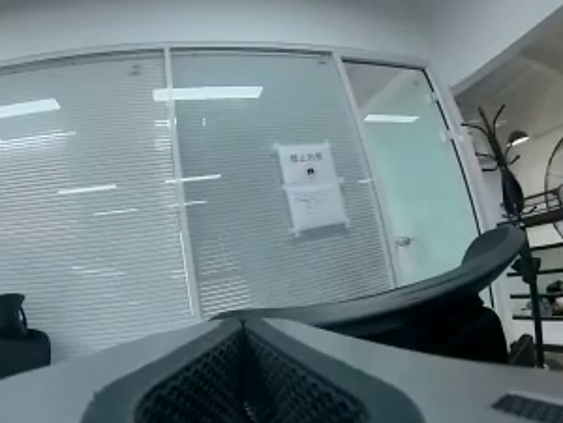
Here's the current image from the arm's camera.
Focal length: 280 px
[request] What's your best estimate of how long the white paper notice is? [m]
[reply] Approx. 0.46 m
